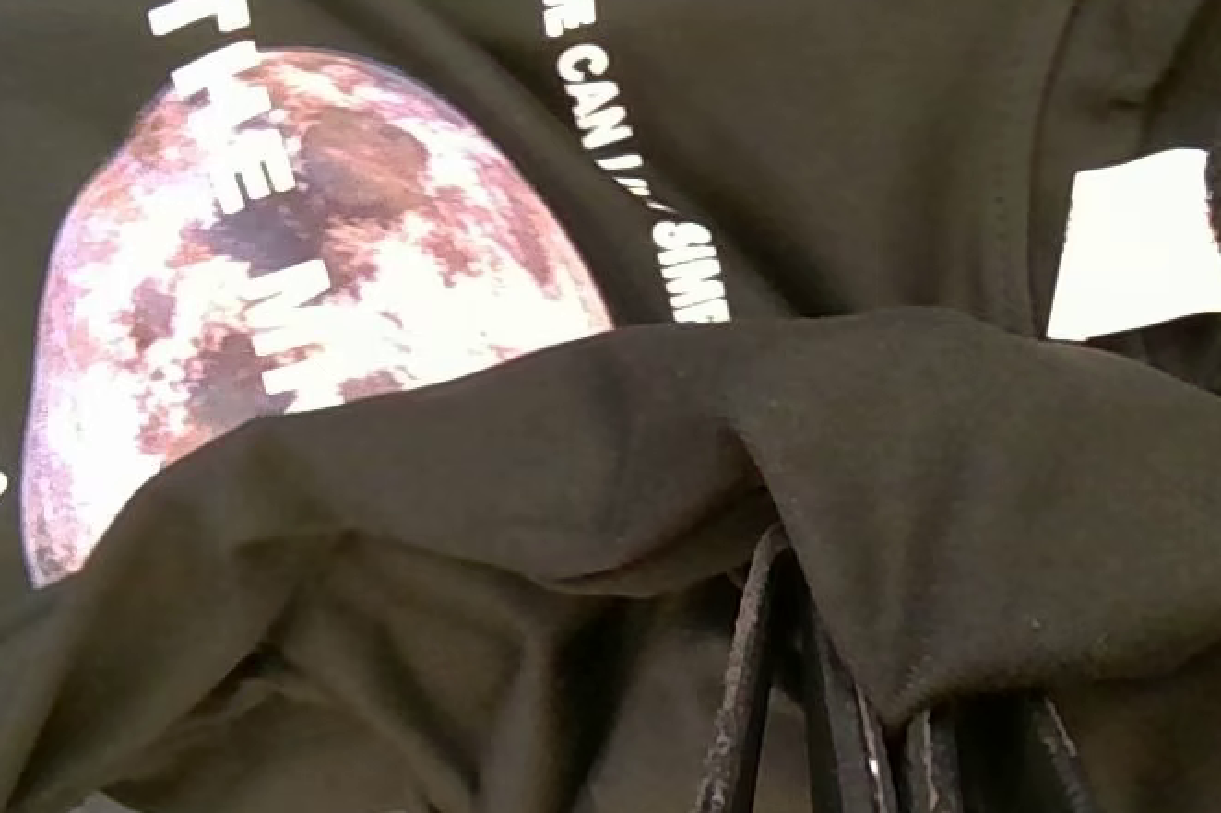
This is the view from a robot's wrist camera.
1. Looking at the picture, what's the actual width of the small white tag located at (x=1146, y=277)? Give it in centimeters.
2.1
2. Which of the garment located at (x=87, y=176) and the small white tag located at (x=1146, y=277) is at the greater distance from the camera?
garment
